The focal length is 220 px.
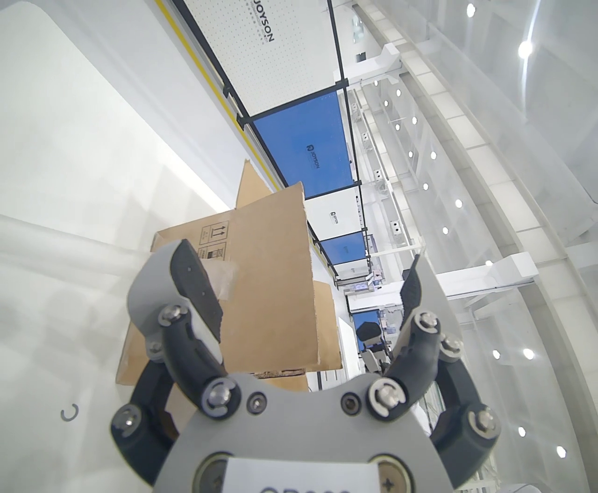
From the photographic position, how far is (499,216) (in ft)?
15.014

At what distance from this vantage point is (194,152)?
4.926 ft

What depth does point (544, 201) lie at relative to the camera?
3.779 meters

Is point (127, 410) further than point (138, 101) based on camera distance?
No

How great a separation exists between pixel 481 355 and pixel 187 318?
7.360 meters

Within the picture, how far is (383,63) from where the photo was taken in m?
5.782

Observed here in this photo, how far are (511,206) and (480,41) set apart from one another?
11.338 ft

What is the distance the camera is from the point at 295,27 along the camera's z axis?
168.2cm

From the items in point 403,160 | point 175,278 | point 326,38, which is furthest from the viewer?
point 403,160

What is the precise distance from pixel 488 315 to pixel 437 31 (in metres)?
7.174

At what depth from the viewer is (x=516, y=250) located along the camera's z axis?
4.270m

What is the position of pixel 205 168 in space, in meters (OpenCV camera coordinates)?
(-0.726, -0.570, 1.596)

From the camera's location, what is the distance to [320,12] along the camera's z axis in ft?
5.257

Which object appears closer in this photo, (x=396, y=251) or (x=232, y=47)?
(x=232, y=47)

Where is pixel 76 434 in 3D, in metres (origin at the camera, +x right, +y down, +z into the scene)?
(-0.254, 0.208, 0.218)

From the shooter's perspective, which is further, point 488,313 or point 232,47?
point 488,313

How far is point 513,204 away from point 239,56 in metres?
5.292

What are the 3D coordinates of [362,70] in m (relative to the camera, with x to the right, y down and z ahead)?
(1.553, -4.808, 5.894)

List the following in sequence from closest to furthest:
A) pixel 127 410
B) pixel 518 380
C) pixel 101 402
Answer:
pixel 127 410 < pixel 101 402 < pixel 518 380

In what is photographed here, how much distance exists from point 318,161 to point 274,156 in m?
0.578

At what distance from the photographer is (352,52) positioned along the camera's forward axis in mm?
6812

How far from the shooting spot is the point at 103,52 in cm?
94.0

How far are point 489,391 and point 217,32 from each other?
310.10 inches
